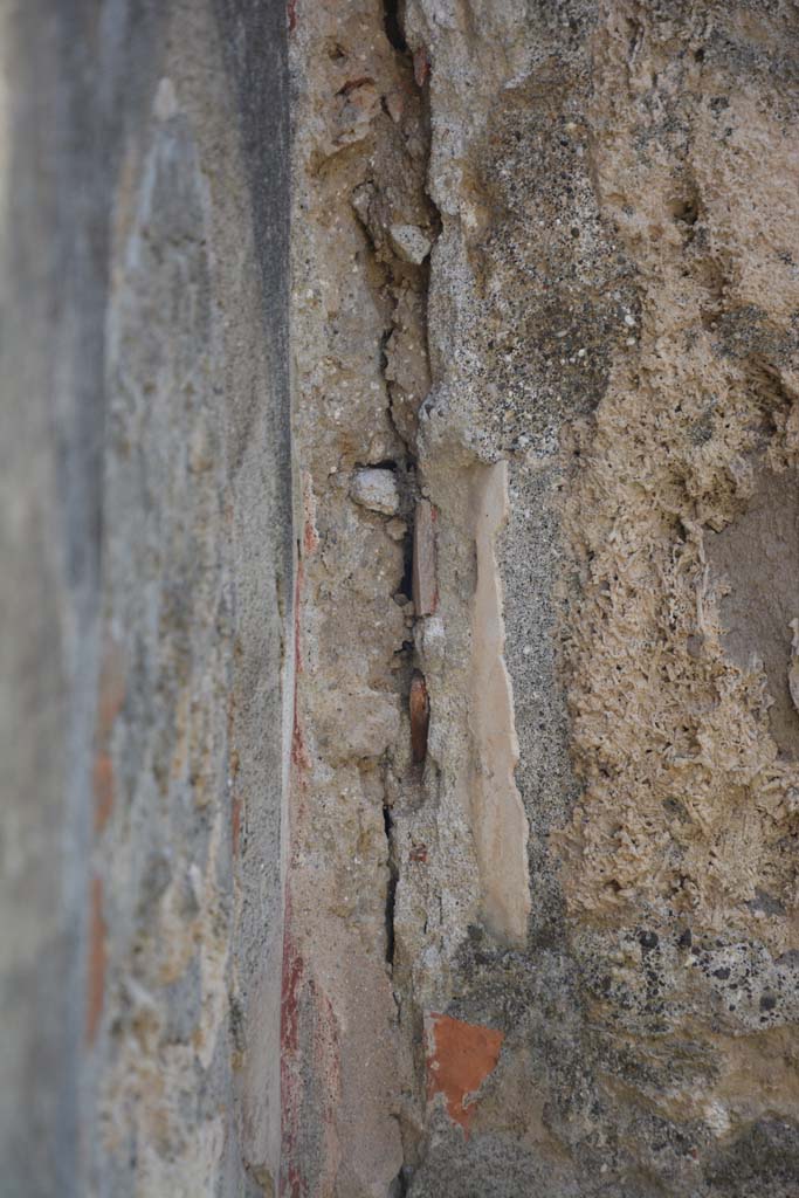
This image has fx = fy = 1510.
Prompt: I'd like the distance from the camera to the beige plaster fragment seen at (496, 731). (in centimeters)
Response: 63.2 centimeters from the camera.

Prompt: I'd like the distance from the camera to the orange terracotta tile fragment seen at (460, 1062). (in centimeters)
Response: 64.1 centimeters from the camera.

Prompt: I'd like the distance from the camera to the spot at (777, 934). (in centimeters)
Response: 61.2 centimeters from the camera.

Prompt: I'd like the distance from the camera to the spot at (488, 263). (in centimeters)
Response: 62.8 centimeters from the camera.

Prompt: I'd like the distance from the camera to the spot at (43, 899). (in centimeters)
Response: 42.3 centimeters from the camera.

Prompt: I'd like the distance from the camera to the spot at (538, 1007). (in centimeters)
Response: 62.9 centimeters from the camera.

